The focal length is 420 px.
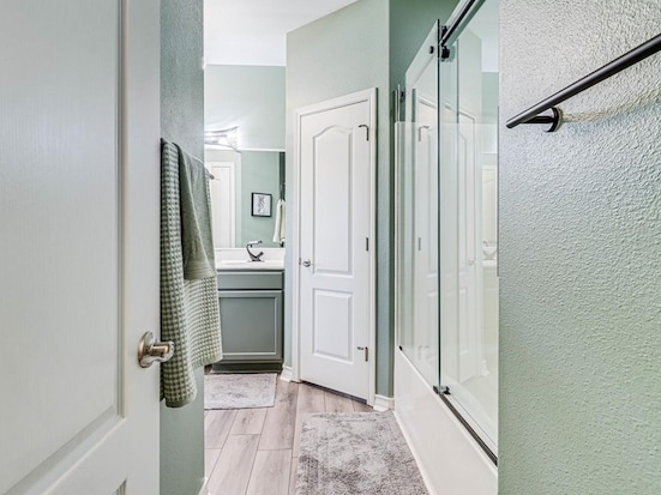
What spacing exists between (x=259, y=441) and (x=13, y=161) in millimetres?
2100

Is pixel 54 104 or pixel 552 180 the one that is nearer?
pixel 54 104

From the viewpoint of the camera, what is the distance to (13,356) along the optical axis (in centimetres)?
45

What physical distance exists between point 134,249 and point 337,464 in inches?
64.0

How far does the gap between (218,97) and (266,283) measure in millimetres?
1852

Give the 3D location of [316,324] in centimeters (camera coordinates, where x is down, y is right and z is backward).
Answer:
(55, -10, -300)

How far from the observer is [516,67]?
96 centimetres

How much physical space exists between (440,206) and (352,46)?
1.42m

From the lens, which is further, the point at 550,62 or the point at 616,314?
the point at 550,62

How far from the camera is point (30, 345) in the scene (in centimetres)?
48

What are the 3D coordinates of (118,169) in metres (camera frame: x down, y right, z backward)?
(-0.13, -0.35, -0.69)

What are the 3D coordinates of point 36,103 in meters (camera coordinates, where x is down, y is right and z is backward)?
(-0.17, -0.34, -0.48)

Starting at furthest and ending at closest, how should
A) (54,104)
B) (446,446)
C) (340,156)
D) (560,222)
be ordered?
(340,156) > (446,446) > (560,222) > (54,104)

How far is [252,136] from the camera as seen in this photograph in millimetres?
3892

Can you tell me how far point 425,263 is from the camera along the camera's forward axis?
2.22 meters

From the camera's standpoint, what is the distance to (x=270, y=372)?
11.0ft

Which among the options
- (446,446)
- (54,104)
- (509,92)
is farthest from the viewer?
(446,446)

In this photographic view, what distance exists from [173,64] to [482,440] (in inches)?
58.6

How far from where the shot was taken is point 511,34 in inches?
38.5

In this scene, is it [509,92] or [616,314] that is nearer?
[616,314]

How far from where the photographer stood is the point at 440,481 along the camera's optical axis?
5.35ft

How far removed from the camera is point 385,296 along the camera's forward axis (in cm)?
264

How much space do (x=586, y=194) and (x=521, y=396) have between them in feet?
1.51
